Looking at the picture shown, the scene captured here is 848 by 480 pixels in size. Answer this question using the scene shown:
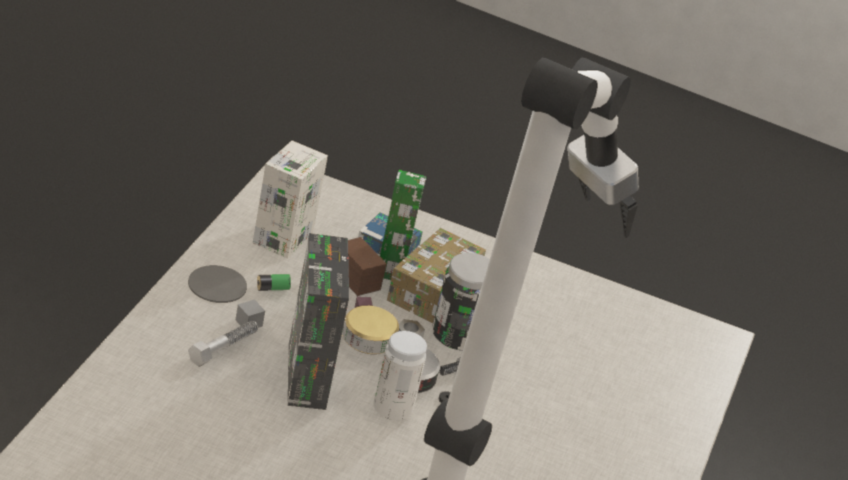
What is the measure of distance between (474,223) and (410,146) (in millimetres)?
359

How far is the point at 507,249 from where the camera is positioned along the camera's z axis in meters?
2.279

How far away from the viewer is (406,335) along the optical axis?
2642mm

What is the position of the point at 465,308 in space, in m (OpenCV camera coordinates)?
(0.064, 0.106, 2.795)

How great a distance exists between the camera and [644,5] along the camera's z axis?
5.313 metres

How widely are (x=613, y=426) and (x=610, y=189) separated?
1.342ft

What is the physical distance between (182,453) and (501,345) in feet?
1.646

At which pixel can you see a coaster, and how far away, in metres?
[217, 284], 2.863 metres

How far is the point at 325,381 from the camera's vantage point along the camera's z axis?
2640mm

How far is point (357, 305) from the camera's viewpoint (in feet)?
9.394

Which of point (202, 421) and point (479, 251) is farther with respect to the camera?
point (479, 251)

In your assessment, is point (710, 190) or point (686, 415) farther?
point (710, 190)

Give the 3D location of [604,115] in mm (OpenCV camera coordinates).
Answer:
(247, -170, 2477)

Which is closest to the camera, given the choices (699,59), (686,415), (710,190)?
(686,415)

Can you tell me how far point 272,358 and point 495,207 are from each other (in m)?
1.984

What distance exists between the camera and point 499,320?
2331 mm

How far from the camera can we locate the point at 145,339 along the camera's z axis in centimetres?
272.7

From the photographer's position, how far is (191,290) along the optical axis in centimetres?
284.3
